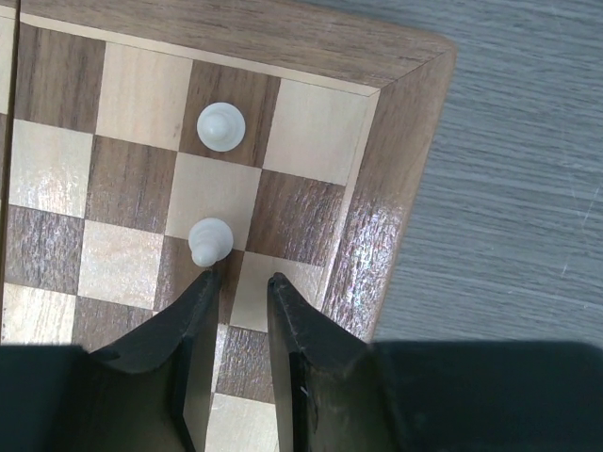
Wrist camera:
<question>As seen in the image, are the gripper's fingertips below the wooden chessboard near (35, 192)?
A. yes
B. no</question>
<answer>A.</answer>
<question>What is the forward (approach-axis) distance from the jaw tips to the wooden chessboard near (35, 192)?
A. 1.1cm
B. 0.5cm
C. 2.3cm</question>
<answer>C.</answer>
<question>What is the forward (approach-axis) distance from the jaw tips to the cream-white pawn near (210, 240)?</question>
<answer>0.7cm.</answer>
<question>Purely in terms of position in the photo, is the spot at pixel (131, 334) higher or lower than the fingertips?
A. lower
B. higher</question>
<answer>A.</answer>
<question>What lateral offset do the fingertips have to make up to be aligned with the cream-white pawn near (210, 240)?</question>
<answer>Left 1.0cm.</answer>
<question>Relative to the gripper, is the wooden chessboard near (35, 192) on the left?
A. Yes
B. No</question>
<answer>A.</answer>
